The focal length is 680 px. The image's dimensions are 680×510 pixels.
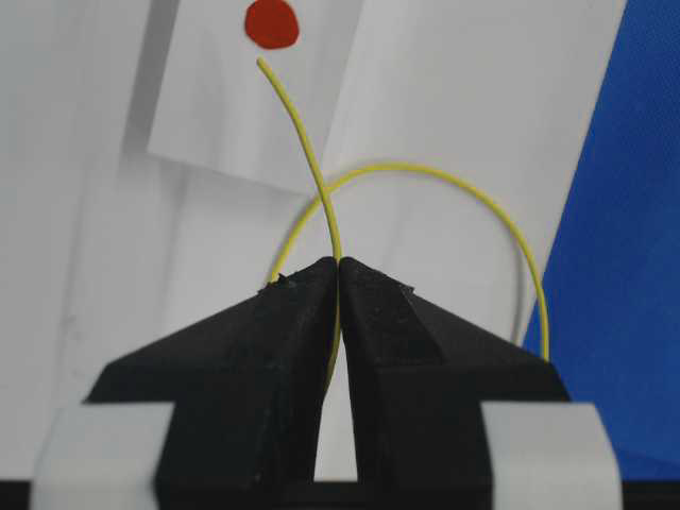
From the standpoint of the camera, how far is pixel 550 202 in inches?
9.73

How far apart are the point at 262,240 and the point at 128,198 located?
48 mm

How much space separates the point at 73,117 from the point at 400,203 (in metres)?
0.115

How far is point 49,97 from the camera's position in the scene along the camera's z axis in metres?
0.222

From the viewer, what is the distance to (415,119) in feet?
0.779

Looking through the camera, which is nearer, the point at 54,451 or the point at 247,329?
the point at 54,451

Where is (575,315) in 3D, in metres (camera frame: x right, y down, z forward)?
(0.096, 0.025, 0.262)

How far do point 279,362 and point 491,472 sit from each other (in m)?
0.027

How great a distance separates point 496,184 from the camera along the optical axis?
24.4 centimetres

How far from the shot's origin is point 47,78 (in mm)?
221

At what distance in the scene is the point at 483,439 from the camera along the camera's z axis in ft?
0.219

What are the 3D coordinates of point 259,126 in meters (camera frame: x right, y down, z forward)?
(-0.021, -0.038, 0.209)

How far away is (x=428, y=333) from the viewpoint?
94mm

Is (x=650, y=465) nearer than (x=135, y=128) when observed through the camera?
No

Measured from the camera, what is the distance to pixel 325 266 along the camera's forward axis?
15.3 centimetres

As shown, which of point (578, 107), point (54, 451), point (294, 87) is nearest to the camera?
point (54, 451)

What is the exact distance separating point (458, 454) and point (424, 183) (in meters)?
0.184
